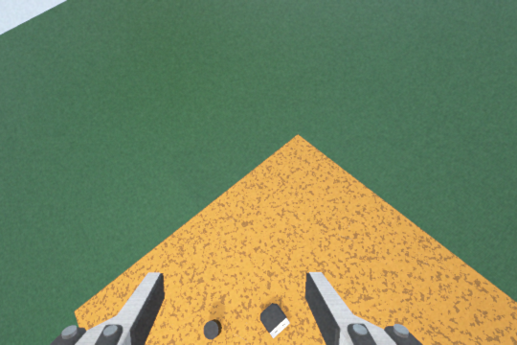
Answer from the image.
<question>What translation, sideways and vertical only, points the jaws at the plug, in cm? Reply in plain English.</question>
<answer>5.9 centimetres right and 18.7 centimetres down.</answer>
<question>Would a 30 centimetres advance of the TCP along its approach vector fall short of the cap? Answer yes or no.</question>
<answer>no</answer>
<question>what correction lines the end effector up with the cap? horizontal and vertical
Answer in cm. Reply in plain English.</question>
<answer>Approximately 3.2 centimetres left and 19.8 centimetres down.</answer>
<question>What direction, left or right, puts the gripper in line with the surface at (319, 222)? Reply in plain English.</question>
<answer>From what I can see, right.</answer>
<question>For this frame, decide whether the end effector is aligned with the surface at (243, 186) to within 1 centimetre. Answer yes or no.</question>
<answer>no</answer>
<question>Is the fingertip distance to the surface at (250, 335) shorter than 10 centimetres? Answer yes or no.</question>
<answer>no</answer>
